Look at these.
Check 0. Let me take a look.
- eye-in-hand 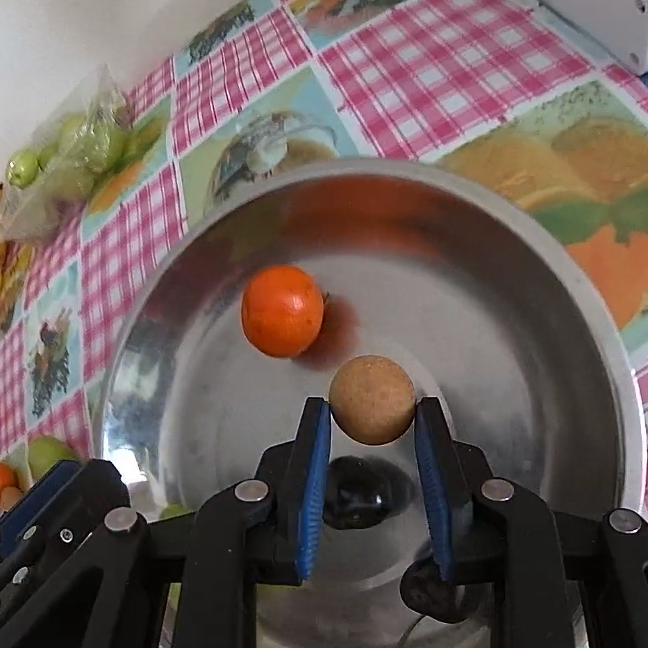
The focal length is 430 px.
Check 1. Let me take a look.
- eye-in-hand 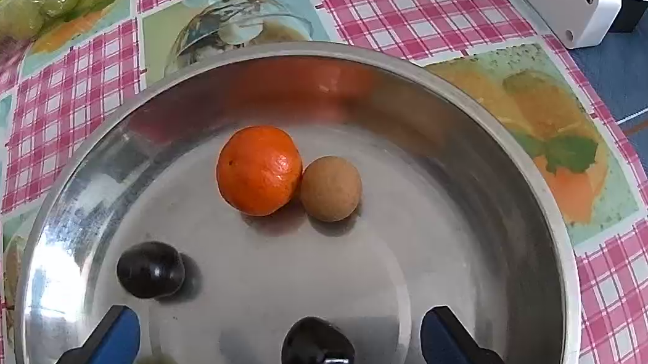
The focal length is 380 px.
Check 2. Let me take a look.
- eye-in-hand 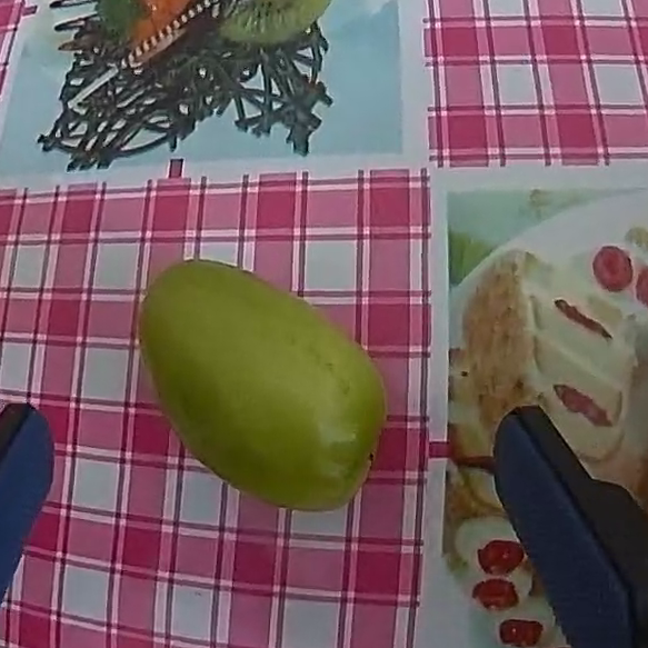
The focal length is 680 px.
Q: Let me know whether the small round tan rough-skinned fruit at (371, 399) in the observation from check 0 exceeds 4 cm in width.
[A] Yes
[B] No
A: [B]
